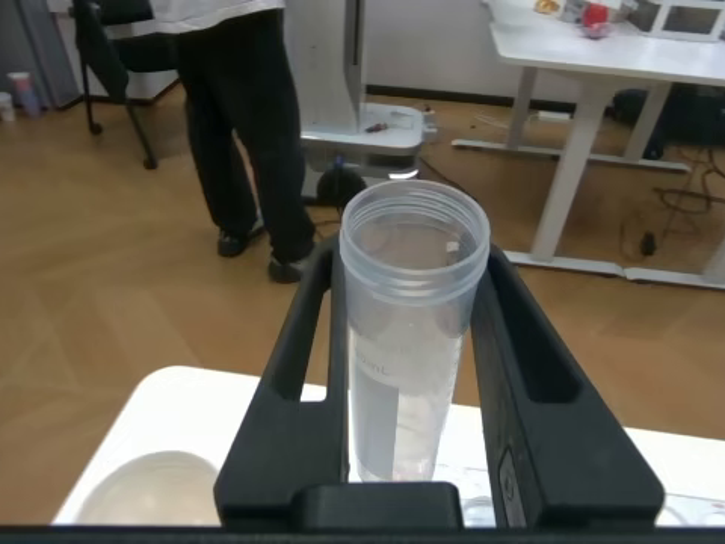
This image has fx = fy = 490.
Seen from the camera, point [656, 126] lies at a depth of 2.392 m.
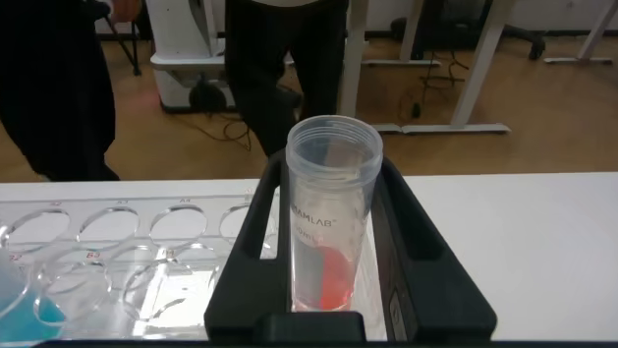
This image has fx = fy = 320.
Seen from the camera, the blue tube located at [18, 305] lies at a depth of 0.138 m.
